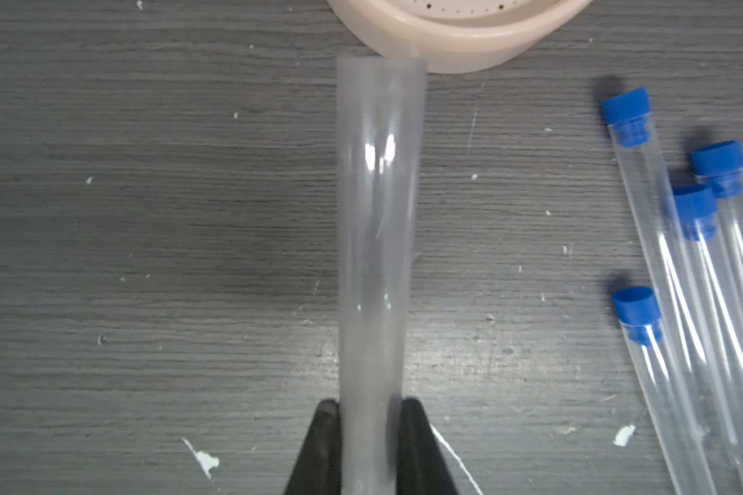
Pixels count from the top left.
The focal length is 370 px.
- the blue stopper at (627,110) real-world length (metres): 0.021
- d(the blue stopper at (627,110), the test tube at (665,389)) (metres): 0.119
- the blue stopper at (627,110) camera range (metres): 0.147
